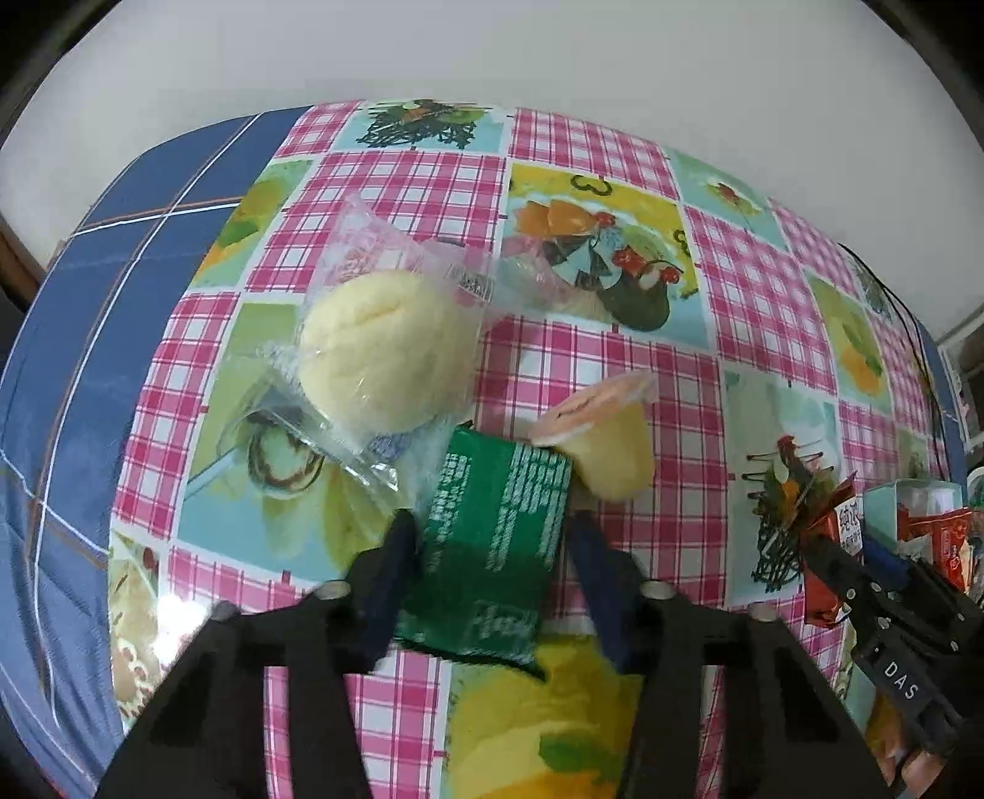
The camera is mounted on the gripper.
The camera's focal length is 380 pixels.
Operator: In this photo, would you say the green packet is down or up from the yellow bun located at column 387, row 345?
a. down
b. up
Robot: a. down
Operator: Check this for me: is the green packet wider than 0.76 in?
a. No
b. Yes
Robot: b. Yes
